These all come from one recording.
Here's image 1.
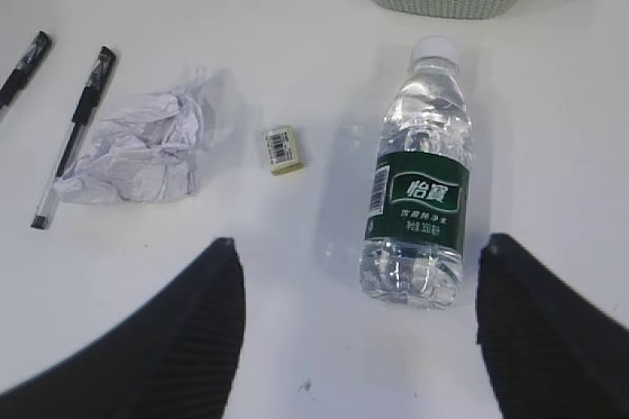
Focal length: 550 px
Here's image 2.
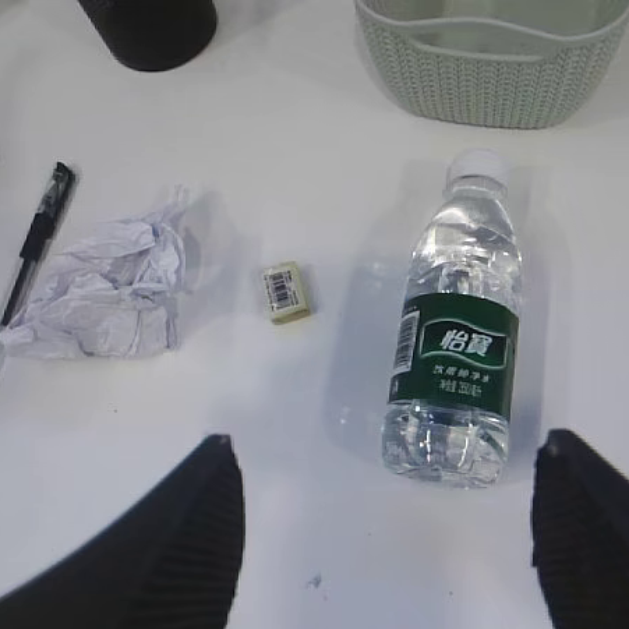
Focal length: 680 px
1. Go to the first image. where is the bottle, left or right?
Right
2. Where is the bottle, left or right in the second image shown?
Right
